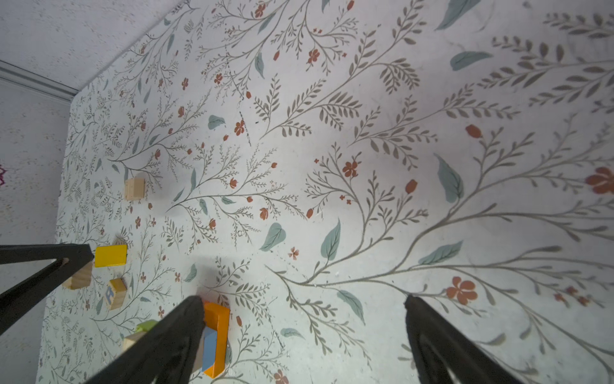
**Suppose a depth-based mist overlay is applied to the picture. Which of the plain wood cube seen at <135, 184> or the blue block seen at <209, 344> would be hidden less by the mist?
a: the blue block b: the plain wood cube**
a

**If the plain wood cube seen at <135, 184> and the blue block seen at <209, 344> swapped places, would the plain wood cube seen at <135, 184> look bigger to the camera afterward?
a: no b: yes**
b

